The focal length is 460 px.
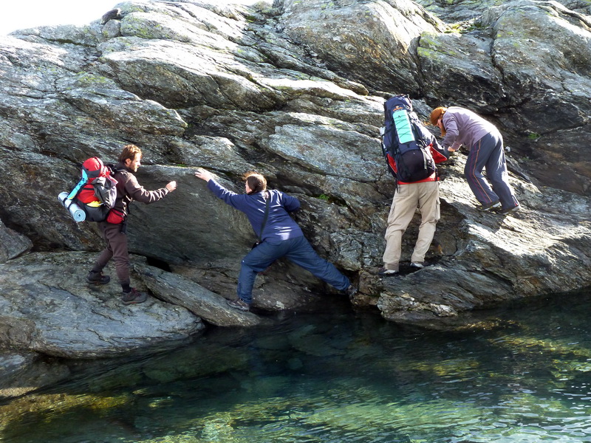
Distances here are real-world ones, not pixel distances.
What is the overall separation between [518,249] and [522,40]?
839 cm

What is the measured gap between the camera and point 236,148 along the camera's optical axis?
509 inches

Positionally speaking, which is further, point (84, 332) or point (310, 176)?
point (310, 176)

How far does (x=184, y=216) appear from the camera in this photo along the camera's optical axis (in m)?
12.4

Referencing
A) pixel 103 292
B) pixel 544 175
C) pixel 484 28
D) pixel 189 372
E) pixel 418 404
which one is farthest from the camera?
pixel 484 28

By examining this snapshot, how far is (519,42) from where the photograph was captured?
15.3 metres

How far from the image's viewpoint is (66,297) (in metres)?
11.3

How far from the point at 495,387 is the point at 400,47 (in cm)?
1212

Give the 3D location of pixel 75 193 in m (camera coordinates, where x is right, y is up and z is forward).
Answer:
(-5.07, 0.66, 10.60)

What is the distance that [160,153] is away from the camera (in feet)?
41.0

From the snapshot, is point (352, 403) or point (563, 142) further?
point (563, 142)

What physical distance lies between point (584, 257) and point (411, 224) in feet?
13.5

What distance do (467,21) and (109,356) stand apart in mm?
18114

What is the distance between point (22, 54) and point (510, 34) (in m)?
15.7

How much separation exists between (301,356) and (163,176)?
19.4 feet

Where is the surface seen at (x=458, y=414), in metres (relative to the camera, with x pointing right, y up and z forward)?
(2.24, -2.66, 6.33)

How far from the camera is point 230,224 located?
40.7 feet

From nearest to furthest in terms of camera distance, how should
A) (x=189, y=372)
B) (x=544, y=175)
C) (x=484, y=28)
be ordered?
1. (x=189, y=372)
2. (x=544, y=175)
3. (x=484, y=28)

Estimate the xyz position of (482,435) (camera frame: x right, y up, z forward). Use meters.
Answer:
(2.36, -2.70, 5.80)

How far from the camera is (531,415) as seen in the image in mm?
6074

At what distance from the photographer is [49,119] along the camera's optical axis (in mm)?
12391

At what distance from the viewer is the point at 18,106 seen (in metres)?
12.4

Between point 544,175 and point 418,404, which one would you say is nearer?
point 418,404
